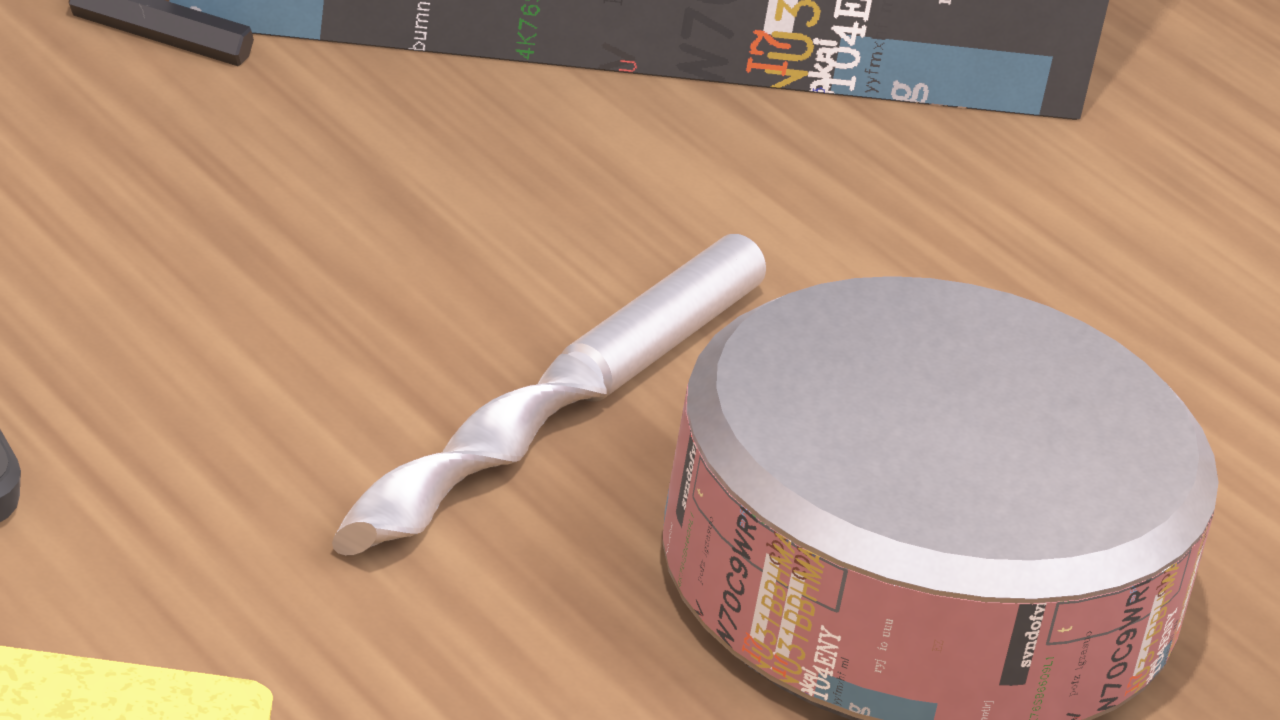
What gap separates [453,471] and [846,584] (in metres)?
0.076

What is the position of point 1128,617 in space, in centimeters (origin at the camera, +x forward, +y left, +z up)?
(52.9, -7.4, -3.9)

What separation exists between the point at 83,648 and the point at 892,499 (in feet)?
0.407

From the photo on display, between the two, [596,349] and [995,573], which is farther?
[596,349]

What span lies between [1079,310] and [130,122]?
7.11 inches

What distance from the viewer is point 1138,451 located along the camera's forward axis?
1.792 feet

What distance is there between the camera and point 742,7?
68.8 centimetres

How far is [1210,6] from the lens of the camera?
758 mm

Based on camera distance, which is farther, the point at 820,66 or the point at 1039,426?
the point at 820,66

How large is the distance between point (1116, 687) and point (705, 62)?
0.201 m

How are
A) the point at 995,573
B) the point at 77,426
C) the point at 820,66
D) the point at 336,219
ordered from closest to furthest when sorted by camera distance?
1. the point at 995,573
2. the point at 77,426
3. the point at 336,219
4. the point at 820,66

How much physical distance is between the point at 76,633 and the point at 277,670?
31mm

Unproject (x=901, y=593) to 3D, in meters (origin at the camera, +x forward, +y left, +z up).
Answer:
(0.517, -0.039, -0.035)

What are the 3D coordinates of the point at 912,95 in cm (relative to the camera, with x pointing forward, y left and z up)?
(70.1, -5.5, 5.3)

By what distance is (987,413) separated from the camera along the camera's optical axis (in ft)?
1.801

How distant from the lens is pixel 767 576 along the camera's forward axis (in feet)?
1.732

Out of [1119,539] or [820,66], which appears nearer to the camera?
[1119,539]

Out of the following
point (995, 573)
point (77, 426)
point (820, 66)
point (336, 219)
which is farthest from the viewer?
point (820, 66)

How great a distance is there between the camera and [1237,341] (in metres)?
0.645

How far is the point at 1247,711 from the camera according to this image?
553 millimetres

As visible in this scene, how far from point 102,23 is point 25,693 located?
0.246 metres

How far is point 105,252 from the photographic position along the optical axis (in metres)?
0.616

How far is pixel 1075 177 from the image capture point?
68.7 centimetres
